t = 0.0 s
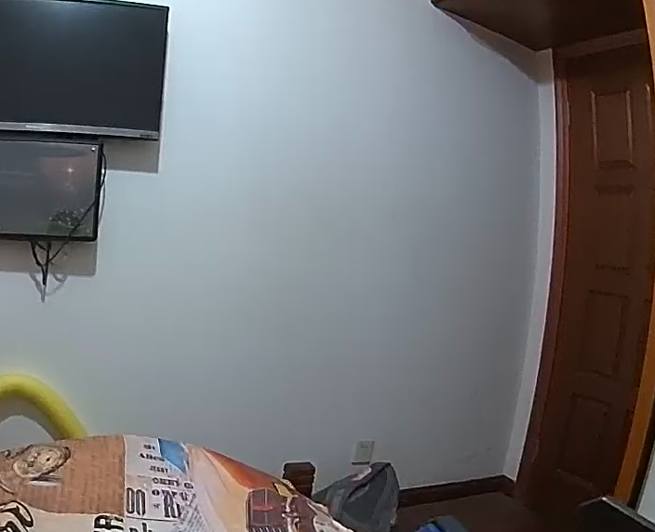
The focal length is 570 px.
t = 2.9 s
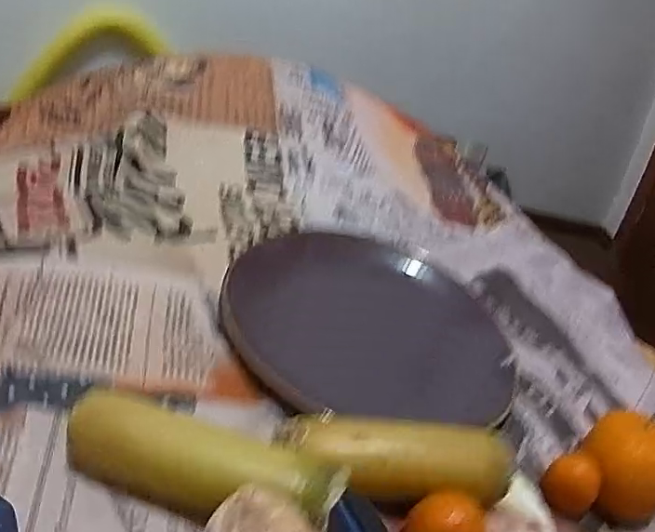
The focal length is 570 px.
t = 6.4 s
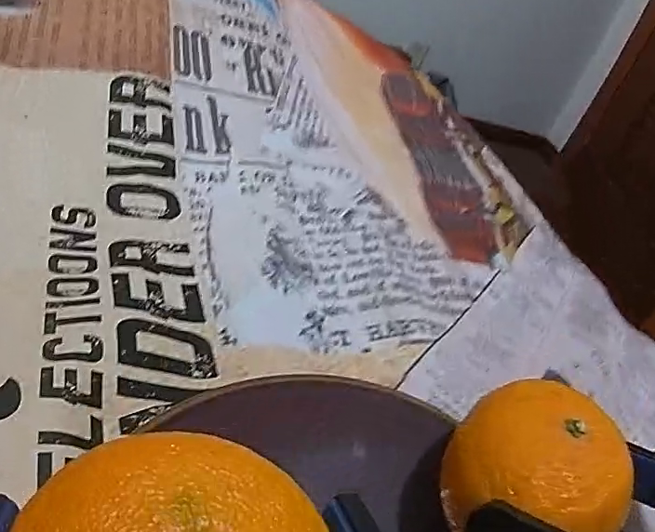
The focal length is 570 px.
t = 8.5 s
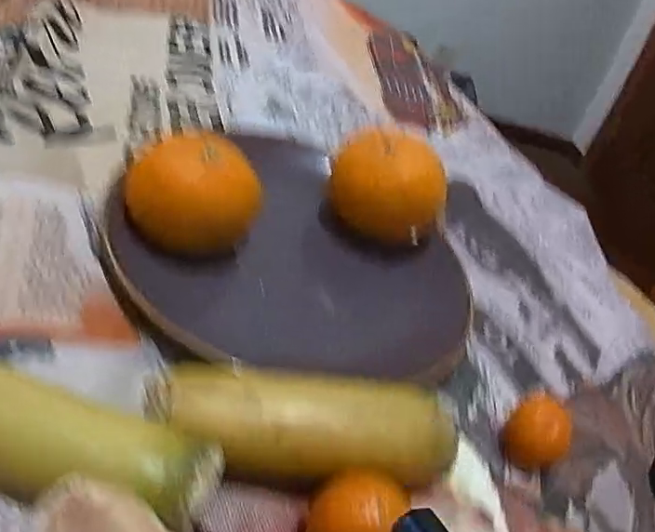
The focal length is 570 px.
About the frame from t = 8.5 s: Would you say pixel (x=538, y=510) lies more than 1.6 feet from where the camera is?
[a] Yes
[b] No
b
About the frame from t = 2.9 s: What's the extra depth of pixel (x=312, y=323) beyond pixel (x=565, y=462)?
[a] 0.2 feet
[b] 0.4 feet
a
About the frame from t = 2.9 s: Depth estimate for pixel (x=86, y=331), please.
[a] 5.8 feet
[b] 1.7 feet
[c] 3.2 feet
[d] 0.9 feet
d
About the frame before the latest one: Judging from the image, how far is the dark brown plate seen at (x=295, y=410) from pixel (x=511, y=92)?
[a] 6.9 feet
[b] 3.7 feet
a
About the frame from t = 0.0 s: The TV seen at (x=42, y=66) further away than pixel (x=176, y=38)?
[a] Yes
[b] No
b
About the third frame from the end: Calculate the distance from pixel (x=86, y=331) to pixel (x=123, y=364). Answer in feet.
0.1 feet
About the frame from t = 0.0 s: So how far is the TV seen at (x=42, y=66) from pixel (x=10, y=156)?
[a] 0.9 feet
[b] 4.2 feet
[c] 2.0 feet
a
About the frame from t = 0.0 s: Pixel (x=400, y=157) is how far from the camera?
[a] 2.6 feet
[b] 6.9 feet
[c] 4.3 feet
b
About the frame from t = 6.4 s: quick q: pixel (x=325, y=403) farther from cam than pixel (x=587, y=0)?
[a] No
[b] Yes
a
